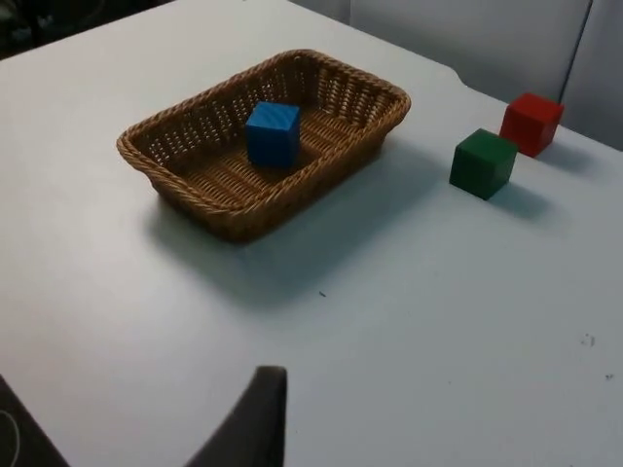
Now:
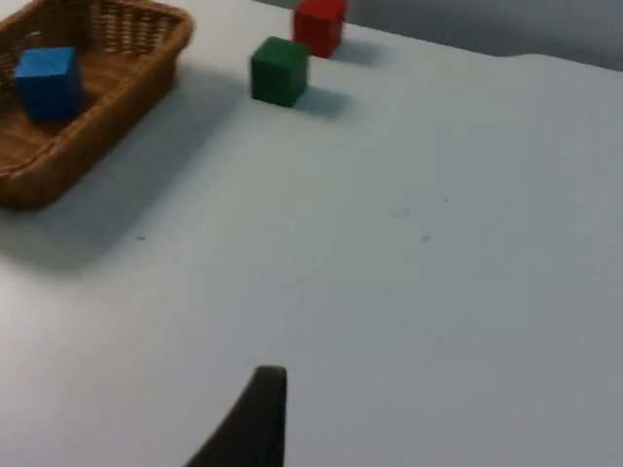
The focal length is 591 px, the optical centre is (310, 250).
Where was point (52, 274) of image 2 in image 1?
[237, 307]
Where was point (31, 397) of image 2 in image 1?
[198, 417]
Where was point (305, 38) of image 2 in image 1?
[515, 135]
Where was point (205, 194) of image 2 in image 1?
[387, 266]
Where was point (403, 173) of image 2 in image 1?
[594, 294]
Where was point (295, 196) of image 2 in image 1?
[474, 289]
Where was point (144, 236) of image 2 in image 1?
[325, 294]
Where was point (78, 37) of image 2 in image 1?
[304, 96]
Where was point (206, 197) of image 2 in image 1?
[387, 269]
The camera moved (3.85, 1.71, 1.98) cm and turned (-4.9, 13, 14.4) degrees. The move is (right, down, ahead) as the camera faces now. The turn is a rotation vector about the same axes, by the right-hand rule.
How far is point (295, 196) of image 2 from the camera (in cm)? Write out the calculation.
In image 1: (474, 289)
Lens distortion: small
With the camera's turn undone = (474, 289) rotated by (4.9, -13, -14.4) degrees = (335, 214)
Shift in x = 335 - 295 = 40 px
Pixels from centre = 335 - 310 = 25 px
Depth = (focal length * move right - pixels from centre * move ahead) / shift = (591 * 3.85 - 25 * 1.98) / 40 = (2275.35 - 49.5) / 40 = 2225.85 / 40 = 55.6 cm
